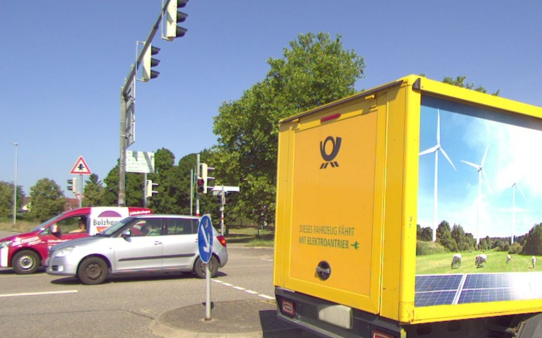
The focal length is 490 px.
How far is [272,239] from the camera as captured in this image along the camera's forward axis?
2.66 meters

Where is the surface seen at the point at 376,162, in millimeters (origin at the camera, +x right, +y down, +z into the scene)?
(633, -36, 2892)

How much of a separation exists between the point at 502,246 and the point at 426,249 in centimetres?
69

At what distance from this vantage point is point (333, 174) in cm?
276

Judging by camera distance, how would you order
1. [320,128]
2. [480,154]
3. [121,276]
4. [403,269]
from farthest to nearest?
[121,276], [480,154], [403,269], [320,128]

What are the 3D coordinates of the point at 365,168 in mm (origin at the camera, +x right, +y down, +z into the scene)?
(554, -3, 2850)

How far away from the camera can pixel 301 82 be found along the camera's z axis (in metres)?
2.63

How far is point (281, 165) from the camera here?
105 inches

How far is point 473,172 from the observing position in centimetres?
328

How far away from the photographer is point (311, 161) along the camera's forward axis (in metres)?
2.69

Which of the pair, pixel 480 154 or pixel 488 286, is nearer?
pixel 488 286

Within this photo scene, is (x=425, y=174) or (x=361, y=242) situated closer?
(x=361, y=242)

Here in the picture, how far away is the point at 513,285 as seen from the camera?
3.32m

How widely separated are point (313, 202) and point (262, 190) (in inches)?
12.8

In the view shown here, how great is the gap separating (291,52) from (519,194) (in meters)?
2.03

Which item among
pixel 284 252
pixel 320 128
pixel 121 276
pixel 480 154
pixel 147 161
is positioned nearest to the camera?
pixel 284 252

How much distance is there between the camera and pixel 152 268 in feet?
36.4

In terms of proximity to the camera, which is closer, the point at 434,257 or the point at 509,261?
the point at 434,257

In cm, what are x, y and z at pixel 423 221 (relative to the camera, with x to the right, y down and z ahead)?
(98, 32, 305)

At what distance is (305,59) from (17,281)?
9830 millimetres

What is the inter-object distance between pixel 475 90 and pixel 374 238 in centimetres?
121

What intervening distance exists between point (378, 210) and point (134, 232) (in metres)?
8.81

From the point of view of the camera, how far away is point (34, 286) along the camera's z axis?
31.1 feet
